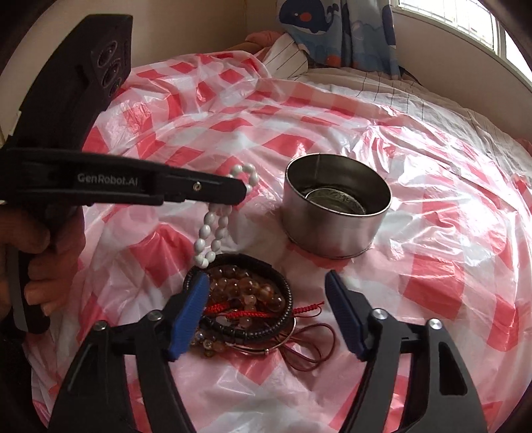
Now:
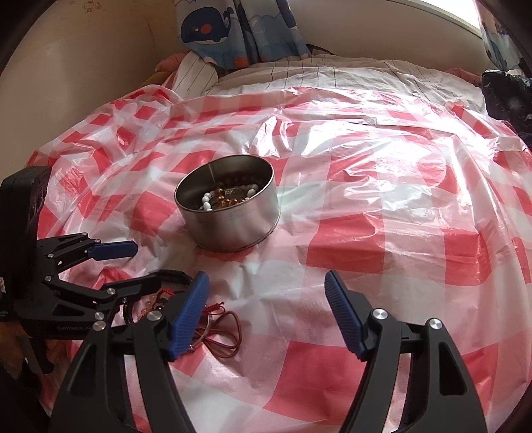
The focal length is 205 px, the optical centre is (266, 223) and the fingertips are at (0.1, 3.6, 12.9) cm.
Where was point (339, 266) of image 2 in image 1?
[427, 305]
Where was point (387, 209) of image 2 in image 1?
[467, 263]
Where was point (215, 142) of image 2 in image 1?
[312, 132]
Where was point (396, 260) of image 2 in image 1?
[467, 313]
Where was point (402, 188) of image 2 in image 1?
[476, 248]
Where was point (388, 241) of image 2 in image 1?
[464, 294]
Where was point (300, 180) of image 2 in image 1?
[396, 206]
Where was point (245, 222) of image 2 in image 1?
[353, 234]
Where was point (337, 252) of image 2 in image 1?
[429, 291]
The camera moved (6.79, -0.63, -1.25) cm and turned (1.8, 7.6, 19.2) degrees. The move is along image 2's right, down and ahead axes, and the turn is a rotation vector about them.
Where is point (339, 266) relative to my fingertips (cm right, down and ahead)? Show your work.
Same point in image 1: (427, 305)
Lens distortion: too large to triangulate
Depth ≈ 13.8 cm
Right of the camera ≈ 5.2 cm
Down from the camera ≈ 3.1 cm
Offset = (right, down, depth) − fingertips = (5.2, 3.1, 13.8) − (0.1, 3.6, 12.9) = (5.1, -0.5, 0.9) cm
Would the fingertips close on that exact spot? no
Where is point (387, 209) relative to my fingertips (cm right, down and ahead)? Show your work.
Same point in image 1: (467, 263)
Lens distortion: too large to triangulate
Depth ≈ 15.6 cm
Right of the camera ≈ 10.5 cm
Down from the camera ≈ -1.2 cm
Offset = (right, down, depth) − fingertips = (10.5, -1.2, 15.6) − (0.1, 3.6, 12.9) = (10.4, -4.8, 2.7) cm
Would the fingertips close on that exact spot? no
